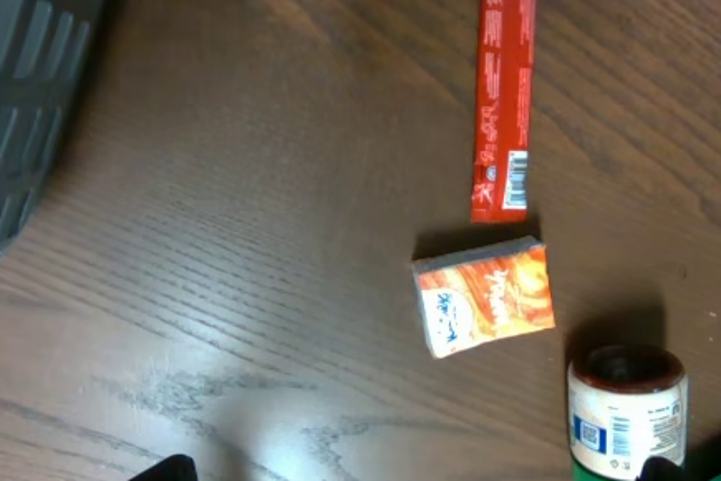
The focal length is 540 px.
Could you estimate how far the red stick pack is from the camera? Use a full sentence.
Looking through the camera, the red stick pack is about 28.4 cm away.

Is the small orange box small enough across to fit a 3 cm opening?
no

Estimate the camera's range to the small orange box. Use a full sentence.
The small orange box lies at roughly 29.3 cm from the camera.

